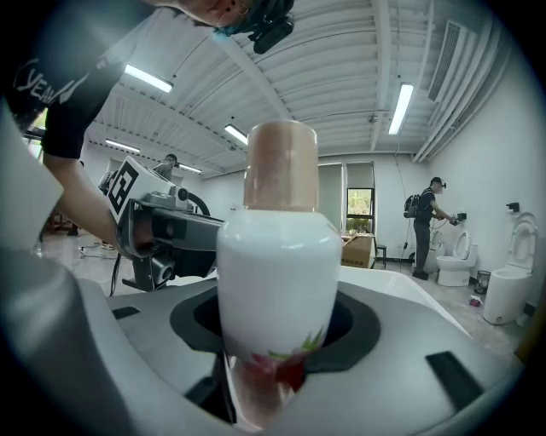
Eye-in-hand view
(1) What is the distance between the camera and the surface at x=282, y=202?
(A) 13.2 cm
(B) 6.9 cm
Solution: (B) 6.9 cm
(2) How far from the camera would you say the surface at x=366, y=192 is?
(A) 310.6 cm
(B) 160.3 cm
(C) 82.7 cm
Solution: (A) 310.6 cm
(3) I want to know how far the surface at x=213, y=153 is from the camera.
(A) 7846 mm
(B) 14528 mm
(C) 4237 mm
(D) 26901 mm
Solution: (C) 4237 mm
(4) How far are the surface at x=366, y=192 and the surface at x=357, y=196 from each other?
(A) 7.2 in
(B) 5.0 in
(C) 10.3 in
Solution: (C) 10.3 in
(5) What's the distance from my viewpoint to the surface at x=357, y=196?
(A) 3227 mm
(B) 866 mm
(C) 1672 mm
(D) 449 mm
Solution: (A) 3227 mm
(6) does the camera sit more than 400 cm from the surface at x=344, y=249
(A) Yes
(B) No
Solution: (B) No
